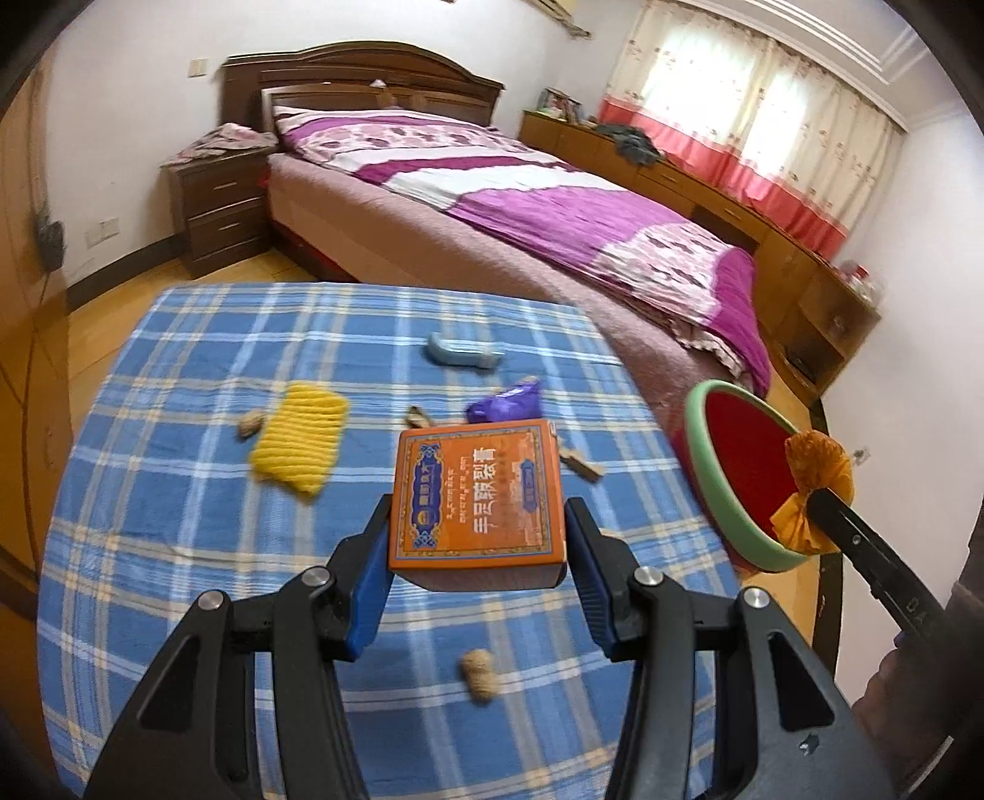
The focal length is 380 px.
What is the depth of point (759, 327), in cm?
226.0
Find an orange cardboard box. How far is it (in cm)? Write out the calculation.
Pixel: (476, 520)
Opposite edges: (391, 513), (561, 502)
Size in the image = sqrt((561 - 391)^2 + (513 - 502)^2) = 170 px
Physical size: about 4.8 cm
Depth = focal length * physical size / size in the image = 380 * 4.8 / 170 = 10.7 cm
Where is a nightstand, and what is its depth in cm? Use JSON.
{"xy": [216, 196], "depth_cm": 106.0}
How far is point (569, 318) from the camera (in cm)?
48.0
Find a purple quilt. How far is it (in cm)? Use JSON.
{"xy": [633, 265], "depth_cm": 76.7}
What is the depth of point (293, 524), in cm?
21.0
